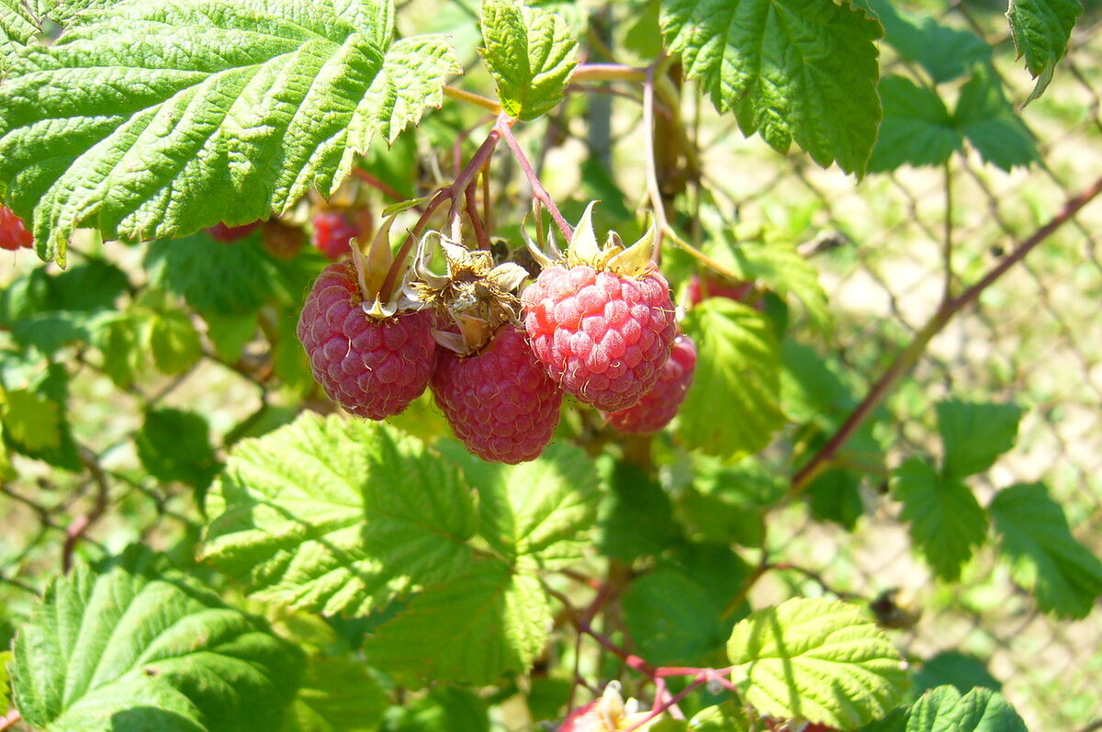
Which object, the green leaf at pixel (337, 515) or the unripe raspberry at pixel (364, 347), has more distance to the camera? The green leaf, I'd say.
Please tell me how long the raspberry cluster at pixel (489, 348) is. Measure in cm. 5 cm end to end.
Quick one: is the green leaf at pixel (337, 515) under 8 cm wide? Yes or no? Yes.
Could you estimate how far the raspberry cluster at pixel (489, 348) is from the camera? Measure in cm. Roughly 18 cm from the viewpoint.
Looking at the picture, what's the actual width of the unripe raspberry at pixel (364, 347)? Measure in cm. Roughly 2 cm.
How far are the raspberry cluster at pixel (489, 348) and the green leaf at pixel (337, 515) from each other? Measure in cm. Looks like 6 cm.
